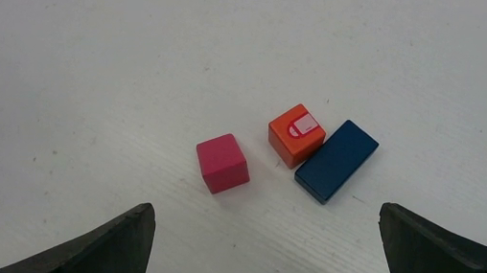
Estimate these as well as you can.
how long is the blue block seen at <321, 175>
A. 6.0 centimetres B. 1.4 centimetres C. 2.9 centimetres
A
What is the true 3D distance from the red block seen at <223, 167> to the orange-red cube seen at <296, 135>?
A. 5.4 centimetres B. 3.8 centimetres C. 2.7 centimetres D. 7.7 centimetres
A
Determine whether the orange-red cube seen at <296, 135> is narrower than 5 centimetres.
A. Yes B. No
A
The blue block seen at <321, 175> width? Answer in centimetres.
2.8 centimetres.
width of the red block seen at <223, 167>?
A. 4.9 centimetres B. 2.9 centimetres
B
